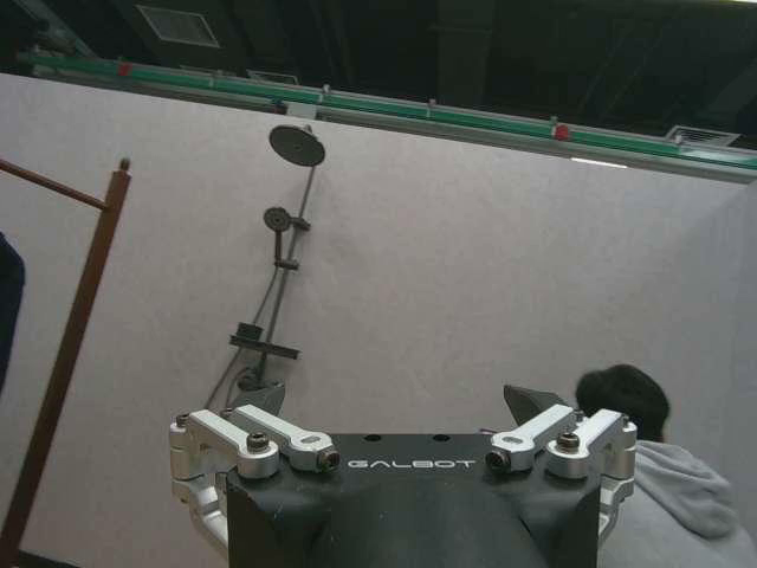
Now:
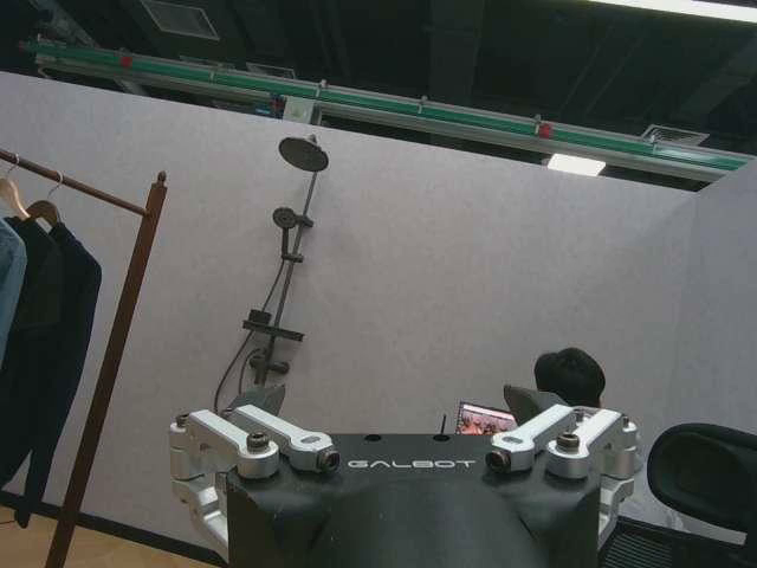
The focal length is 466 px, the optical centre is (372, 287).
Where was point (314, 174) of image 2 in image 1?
[310, 171]
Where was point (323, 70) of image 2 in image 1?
[327, 77]
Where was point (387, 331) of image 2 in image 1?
[394, 347]
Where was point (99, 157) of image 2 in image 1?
[79, 158]
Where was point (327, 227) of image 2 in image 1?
[325, 231]
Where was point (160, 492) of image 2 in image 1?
[135, 534]
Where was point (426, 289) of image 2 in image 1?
[438, 298]
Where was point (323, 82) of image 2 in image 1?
[326, 87]
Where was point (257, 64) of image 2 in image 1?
[258, 72]
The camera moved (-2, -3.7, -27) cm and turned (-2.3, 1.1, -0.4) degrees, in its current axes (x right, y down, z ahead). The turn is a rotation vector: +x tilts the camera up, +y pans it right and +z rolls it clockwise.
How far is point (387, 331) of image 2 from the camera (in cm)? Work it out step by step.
Same point in image 1: (394, 347)
Lens distortion: small
Corrected for the turn = (394, 347) rotated by (2.3, -1.1, 0.4) degrees = (385, 328)
Parallax in y = 328 - 331 = -3 px, too small to triangulate
Depth by eye ≈ 224.9 cm
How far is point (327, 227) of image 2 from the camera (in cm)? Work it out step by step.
Same point in image 1: (325, 231)
Lens distortion: small
Corrected for the turn = (325, 231) rotated by (2.3, -1.1, 0.4) degrees = (316, 211)
Parallax in y = 211 - 227 = -16 px
Pixels from centre = 211 - 287 = -76 px
Depth = (focal length * move down - pixels from centre * move ahead) / parallax = (466 * (-3.7) - (-76) * (-27)) / (-16) = (-1724.2 - 2052) / (-16) = -3776.2 / (-16) = 236.0 cm
